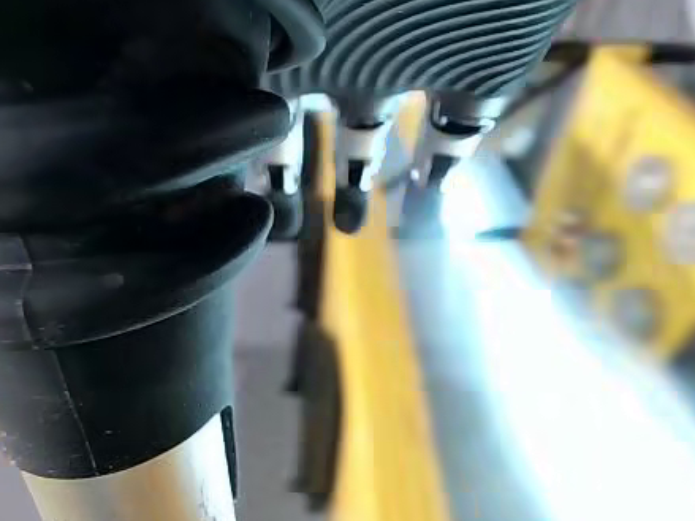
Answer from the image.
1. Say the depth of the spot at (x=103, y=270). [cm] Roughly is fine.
About 5 centimetres.
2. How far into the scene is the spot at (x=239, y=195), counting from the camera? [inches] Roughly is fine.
About 3 inches.
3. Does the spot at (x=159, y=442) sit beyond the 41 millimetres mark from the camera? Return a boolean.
True
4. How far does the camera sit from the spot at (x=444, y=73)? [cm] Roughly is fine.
About 10 centimetres.
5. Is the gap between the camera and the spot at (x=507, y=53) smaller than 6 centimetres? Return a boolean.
False
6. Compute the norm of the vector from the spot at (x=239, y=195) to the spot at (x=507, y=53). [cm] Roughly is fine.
About 6 centimetres.
